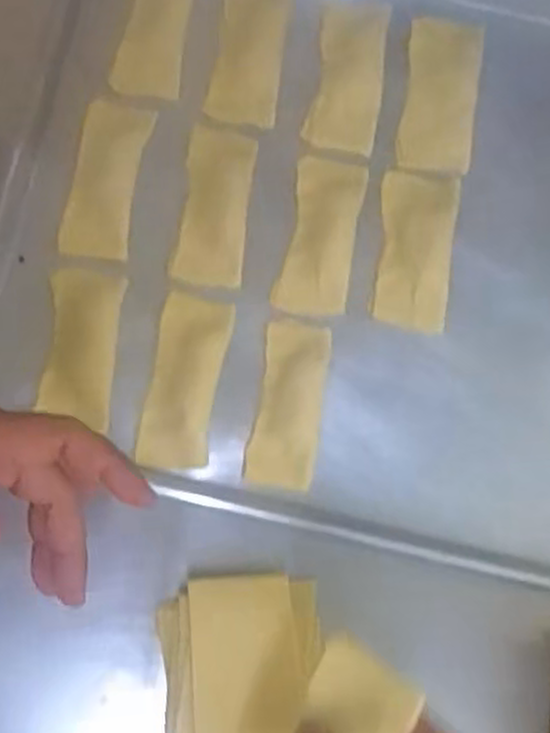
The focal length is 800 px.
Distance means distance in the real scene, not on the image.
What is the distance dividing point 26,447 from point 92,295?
0.216m

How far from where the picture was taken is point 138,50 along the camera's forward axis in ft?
1.810

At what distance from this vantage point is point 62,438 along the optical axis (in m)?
0.319

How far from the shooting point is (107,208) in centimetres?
54.5

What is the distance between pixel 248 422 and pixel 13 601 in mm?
187

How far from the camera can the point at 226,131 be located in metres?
0.558

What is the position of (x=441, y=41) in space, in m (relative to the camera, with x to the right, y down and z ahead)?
(0.113, -0.224, 0.575)

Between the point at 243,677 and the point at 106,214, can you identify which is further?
the point at 106,214

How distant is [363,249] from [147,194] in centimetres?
15.9

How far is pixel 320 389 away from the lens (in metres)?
0.524

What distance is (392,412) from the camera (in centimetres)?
54.3

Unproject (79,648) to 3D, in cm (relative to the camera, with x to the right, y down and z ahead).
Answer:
(-12.3, 17.7, 48.7)

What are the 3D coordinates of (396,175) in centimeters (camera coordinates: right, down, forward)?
(8.1, -13.0, 56.5)

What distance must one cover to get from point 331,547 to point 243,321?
157 millimetres

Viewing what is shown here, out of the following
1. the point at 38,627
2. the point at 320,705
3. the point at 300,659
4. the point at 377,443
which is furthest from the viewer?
the point at 377,443

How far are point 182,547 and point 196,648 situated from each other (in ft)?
0.214

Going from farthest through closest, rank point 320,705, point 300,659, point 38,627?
point 38,627 > point 300,659 > point 320,705

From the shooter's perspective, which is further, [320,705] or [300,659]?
[300,659]

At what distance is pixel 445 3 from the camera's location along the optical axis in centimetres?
59.9

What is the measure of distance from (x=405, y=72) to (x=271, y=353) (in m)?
0.218

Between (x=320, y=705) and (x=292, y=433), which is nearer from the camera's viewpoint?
(x=320, y=705)

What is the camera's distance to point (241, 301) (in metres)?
0.534

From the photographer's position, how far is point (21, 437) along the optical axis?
0.314 meters
